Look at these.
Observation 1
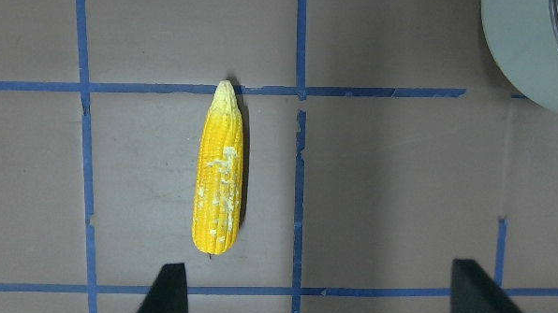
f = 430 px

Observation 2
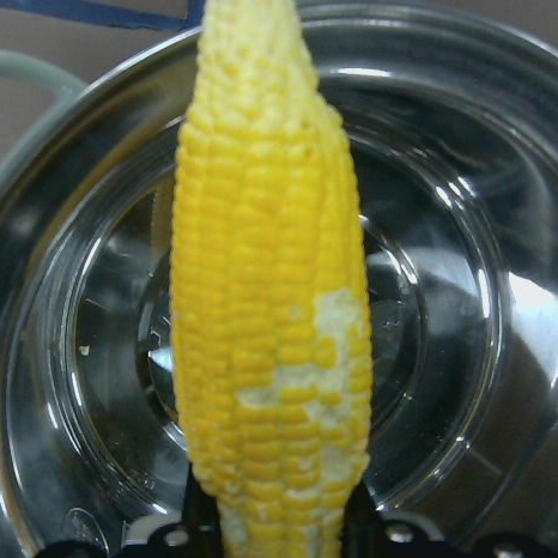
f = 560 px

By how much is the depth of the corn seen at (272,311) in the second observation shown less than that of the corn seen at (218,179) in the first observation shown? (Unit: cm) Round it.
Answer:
34
